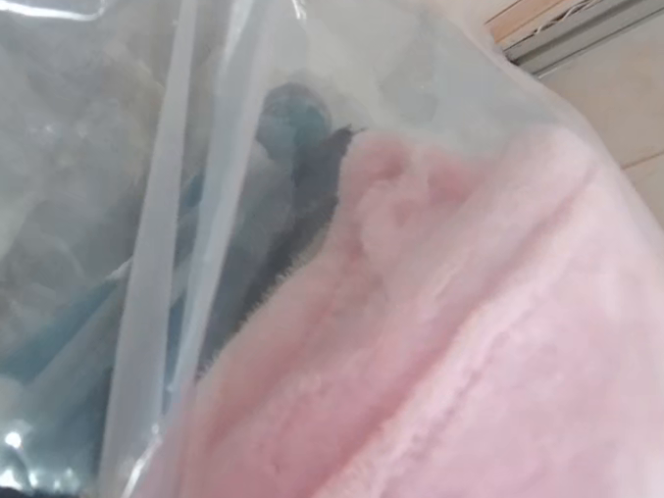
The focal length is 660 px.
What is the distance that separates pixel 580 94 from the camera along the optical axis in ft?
2.50

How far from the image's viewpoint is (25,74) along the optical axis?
197mm

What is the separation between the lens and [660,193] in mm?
739

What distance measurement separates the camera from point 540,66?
76.3cm
